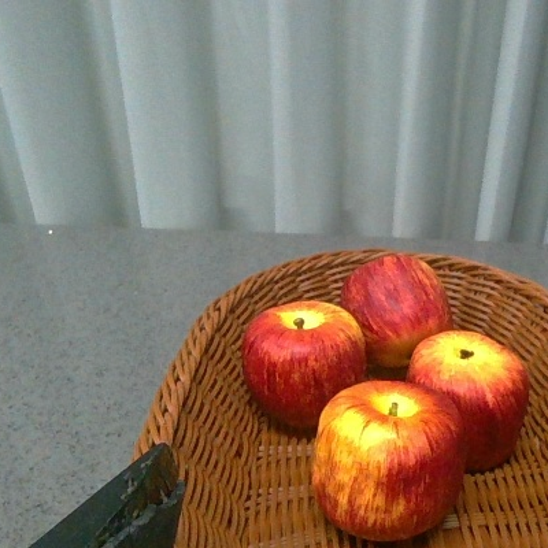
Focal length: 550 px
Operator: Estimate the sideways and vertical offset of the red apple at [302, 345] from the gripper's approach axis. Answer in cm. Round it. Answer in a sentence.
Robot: To line the gripper up with the red apple at [302, 345] in its own frame, it should move 3 centimetres to the left and 8 centimetres down.
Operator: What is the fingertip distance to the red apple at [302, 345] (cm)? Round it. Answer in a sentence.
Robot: Measured from the fingertips, the red apple at [302, 345] is 19 centimetres away.
